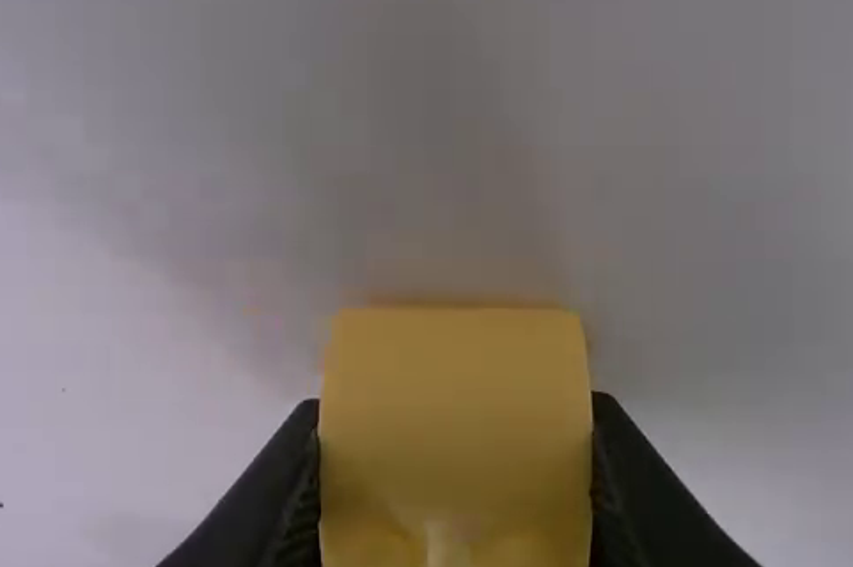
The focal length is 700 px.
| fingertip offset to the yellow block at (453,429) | 0.00 meters left, 0.01 meters up and 0.01 meters back. |
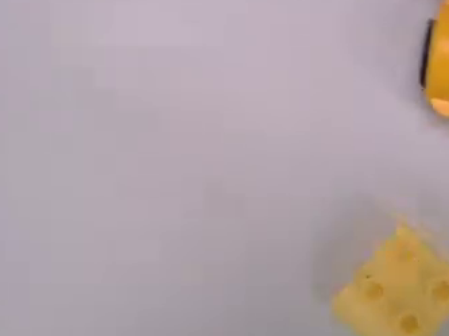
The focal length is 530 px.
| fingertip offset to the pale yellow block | 0.06 meters right, 0.07 meters down and 0.07 meters forward. |
